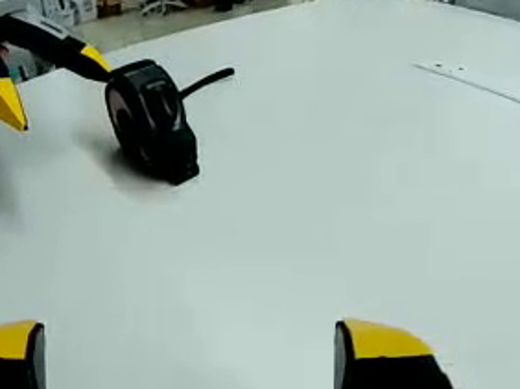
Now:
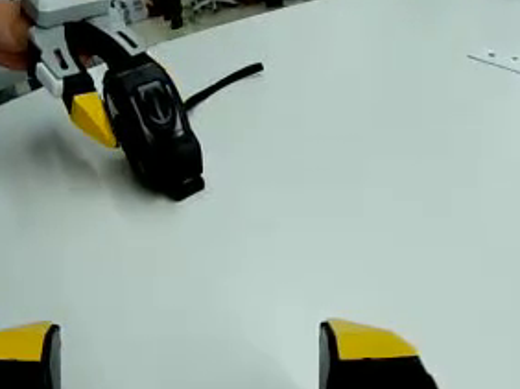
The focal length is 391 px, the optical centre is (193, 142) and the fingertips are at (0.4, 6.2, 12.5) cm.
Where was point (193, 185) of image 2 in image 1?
[191, 171]
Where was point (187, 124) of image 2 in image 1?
[184, 118]
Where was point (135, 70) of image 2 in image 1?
[140, 71]
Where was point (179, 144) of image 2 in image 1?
[179, 135]
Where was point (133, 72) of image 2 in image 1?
[139, 73]
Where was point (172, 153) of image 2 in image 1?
[172, 143]
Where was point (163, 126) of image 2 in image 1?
[168, 119]
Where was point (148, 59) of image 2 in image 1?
[150, 62]
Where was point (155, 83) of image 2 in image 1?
[161, 82]
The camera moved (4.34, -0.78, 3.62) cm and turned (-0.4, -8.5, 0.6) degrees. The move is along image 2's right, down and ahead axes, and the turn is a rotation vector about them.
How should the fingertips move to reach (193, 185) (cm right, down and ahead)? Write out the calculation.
Match in image 1: (191, 171)
Lens distortion: small
Without the rotation = (191, 171) rotated by (0.4, 8.5, -0.6) degrees = (250, 168)
Disparity in x = 250 − 193 = 57 px
Pixels from centre = 250 − 193 = 57 px
Depth = (focal length × move right − pixels from centre × move ahead) / disparity = (391 × 4.34 − 57 × 3.62) / 57 = (1696.94 − 206.34) / 57 = 1490.6 / 57 = 26.2 cm
Right of the camera = (x − centre x) × depth / focal length = (193 − 193) × 26.2 / 391 = 0.0 cm
Down from the camera = (y − centre y) × depth / focal length = (185 − 142) × 26.2 / 391 = 2.9 cm
From the fingertips = (right, down, depth) − fingertips = (0.0, 2.9, 26.2) − (0.4, 6.2, 12.5) = (-0.4, -3.3, 13.7) cm
If I closed now, would that point be between the fingertips? no
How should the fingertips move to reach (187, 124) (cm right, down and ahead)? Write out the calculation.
Match in image 1: (184, 118)
Lens distortion: small
Without the rotation = (184, 118) rotated by (0.4, 8.5, -0.6) degrees = (242, 115)
Disparity in x = 242 − 187 = 55 px
Pixels from centre = 242 − 193 = 49 px
Depth = (focal length × move right − pixels from centre × move ahead) / disparity = (391 × 4.34 − 49 × 3.62) / 55 = (1696.94 − 177.38) / 55 = 1519.56 / 55 = 27.6 cm
Right of the camera = (x − centre x) × depth / focal length = (187 − 193) × 27.6 / 391 = -0.4 cm
Down from the camera = (y − centre y) × depth / focal length = (124 − 142) × 27.6 / 391 = -1.3 cm
From the fingertips = (right, down, depth) − fingertips = (-0.4, -1.3, 27.6) − (0.4, 6.2, 12.5) = (-0.8, -7.5, 15.1) cm
If I closed now, would that point be between the fingertips? no
